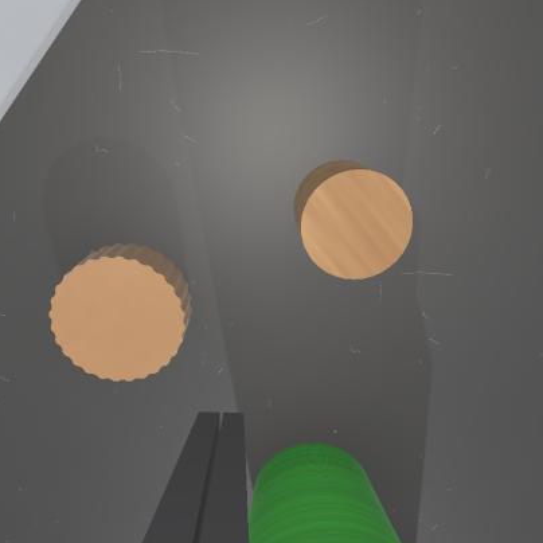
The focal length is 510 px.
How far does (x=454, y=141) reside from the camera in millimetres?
223

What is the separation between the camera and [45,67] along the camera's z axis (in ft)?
0.69

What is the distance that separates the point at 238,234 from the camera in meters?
0.23

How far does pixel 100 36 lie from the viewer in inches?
8.15

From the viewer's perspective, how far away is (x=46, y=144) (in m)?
0.22

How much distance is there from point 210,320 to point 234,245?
0.130 feet

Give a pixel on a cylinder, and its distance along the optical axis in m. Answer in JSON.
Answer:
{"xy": [352, 219], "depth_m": 0.191}

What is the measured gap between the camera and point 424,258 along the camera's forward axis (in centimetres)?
23.9

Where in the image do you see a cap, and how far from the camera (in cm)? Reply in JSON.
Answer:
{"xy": [121, 312], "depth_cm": 21.9}

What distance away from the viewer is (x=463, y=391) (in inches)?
10.24

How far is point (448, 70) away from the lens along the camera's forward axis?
215 millimetres

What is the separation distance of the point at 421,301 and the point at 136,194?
0.14 m

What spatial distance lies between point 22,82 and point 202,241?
10.2 centimetres

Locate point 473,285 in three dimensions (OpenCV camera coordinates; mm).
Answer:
(97, 7, 243)

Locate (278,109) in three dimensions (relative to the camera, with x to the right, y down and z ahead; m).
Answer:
(0.003, -0.070, 0.217)
